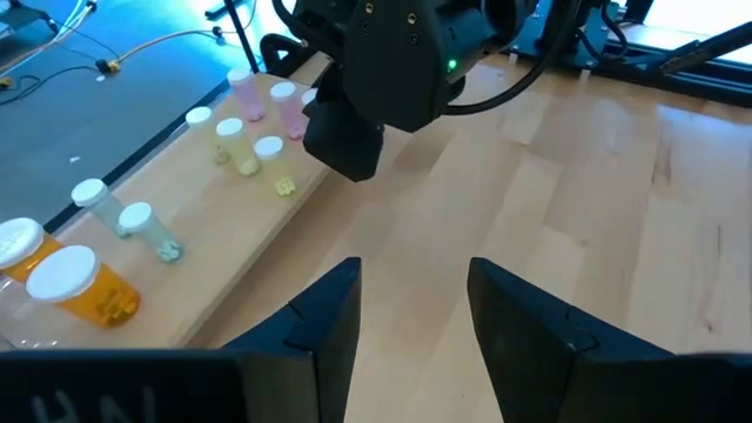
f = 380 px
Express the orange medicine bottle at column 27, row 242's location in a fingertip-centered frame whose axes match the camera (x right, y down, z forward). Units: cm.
(-28.7, 0.3, 18.7)
